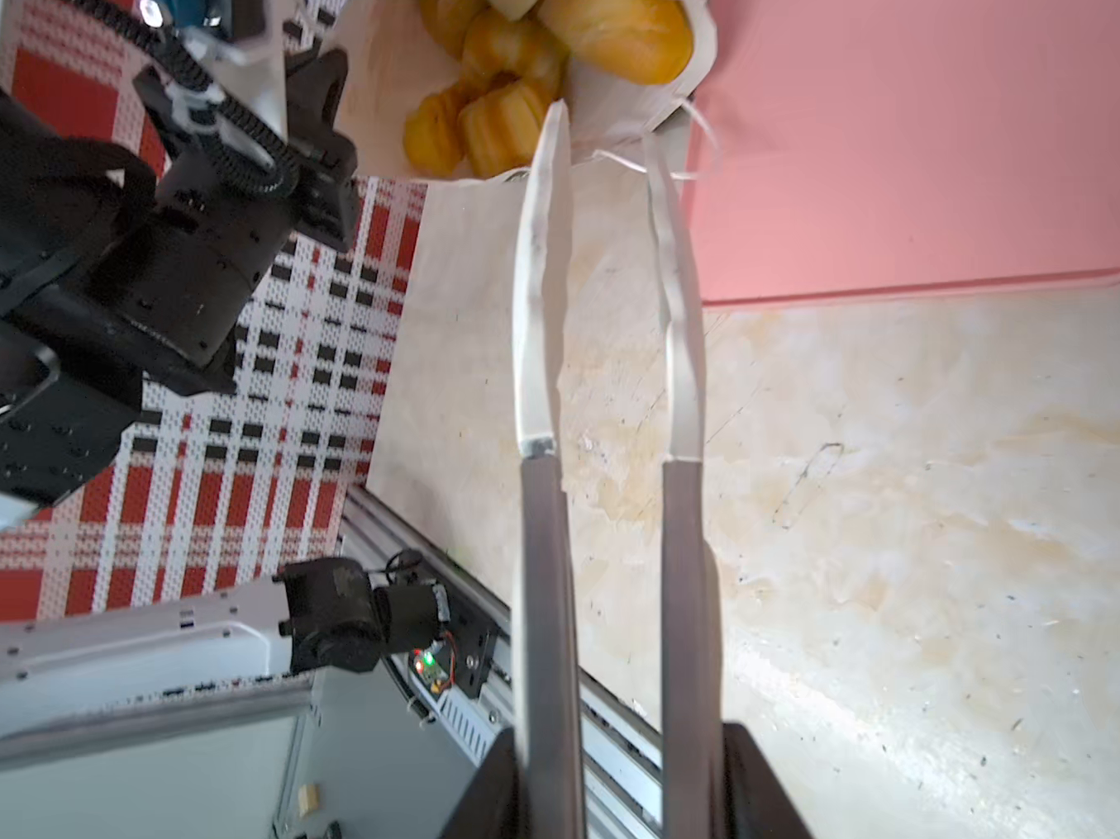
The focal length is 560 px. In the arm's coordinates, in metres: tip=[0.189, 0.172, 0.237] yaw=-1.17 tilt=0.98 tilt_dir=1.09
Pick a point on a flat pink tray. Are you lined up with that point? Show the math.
Flat pink tray: pixel (969, 135)
Where the gripper would land, going straight down: (954, 650)
Error right in the picture ≈ 0.040 m
Error up in the picture ≈ 0.230 m
Picture right, in the arm's axes = (cos(yaw), sin(yaw)) = (cos(-1.17), sin(-1.17)) = (0.390, -0.921)
Picture up, in the arm's axes = (-sin(yaw), cos(yaw)) = (0.921, 0.390)
Move = error right × picture right + error up × picture up = 0.040 × (0.390, -0.921) + 0.230 × (0.921, 0.390) = (0.227, 0.053) m
Goal = tip + move = (0.189, 0.172) + (0.227, 0.053) = (0.416, 0.225) m
Distance to move = √(0.227² + 0.053²) = 0.233 m
Lined up (within 0.02 m)? 0.233 ≥ 0.02, so no
